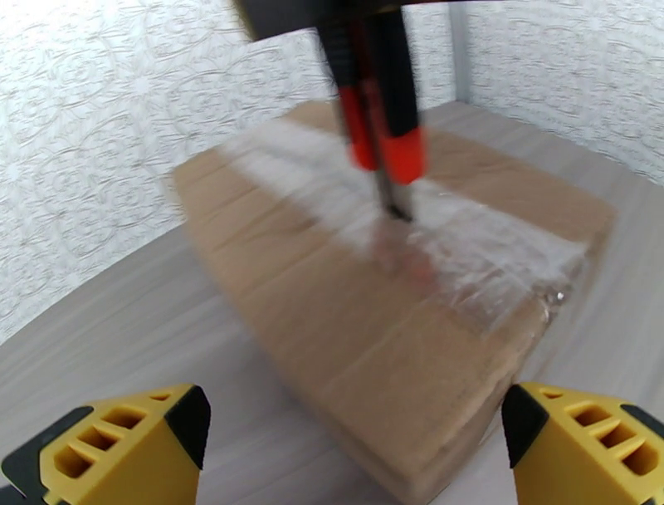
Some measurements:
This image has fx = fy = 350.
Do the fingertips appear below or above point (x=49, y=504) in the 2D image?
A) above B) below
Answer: A) above
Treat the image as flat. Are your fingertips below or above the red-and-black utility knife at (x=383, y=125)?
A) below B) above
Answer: A) below
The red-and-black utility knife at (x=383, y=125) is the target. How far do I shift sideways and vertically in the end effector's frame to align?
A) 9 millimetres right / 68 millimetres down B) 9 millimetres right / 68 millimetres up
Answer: B) 9 millimetres right / 68 millimetres up
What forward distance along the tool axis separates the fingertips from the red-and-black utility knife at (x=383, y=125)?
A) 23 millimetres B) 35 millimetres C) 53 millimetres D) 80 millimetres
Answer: C) 53 millimetres
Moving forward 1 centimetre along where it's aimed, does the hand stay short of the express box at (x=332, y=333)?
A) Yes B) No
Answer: A) Yes
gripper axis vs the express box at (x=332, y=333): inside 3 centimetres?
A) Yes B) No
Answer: A) Yes
